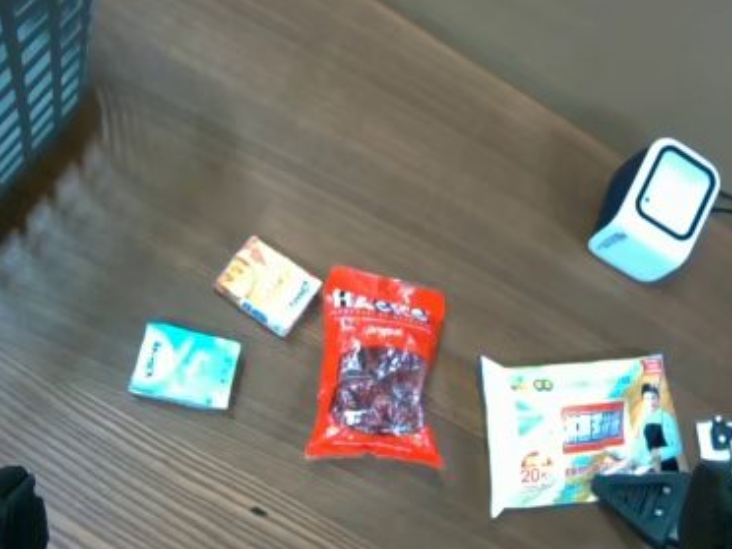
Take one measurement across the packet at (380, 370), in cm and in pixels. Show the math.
True span ≈ 15.5 cm
Edge pixels: (374, 454), (387, 278)
Apparent span = sqrt((387 - 374)^2 + (454 - 278)^2) = 176 px
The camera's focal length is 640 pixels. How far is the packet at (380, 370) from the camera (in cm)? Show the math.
Depth = focal length * true span / apparent span = 640 * 15.5 / 176 = 56.4 cm
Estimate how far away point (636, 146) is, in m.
0.734
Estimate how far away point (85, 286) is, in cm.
50.7
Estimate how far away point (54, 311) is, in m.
0.494
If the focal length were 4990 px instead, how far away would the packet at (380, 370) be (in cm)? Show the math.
Depth = focal length * true span / apparent span = 4990 * 15.5 / 176 = 439.5 cm
